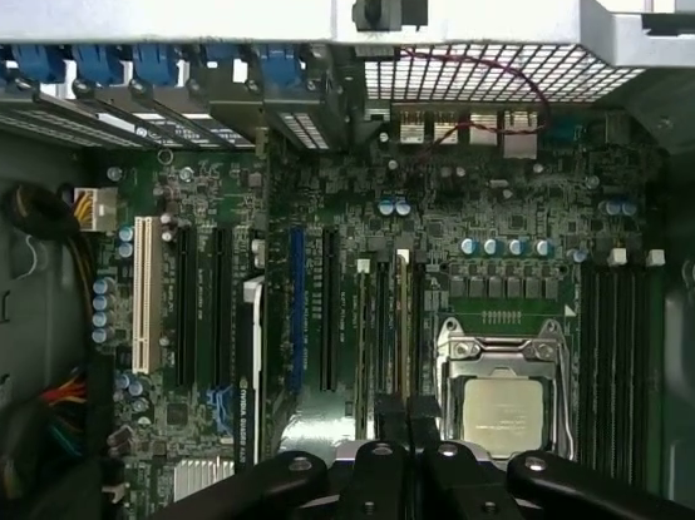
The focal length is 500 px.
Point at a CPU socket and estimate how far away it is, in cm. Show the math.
Position in the image: (502, 385)
Opposite edges: (438, 390), (569, 385)
Size in the image = √((569 − 438)² + (390 − 385)²) = 131 px
Physical size ≈ 7.2 cm
Distance = focal length × physical size ÷ size in the image = 500 × 7.2 ÷ 131 = 27.5 cm
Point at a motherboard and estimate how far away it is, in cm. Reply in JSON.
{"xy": [281, 288], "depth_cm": 23.3}
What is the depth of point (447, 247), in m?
0.279
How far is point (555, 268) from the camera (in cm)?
27.8
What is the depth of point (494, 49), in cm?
17.5
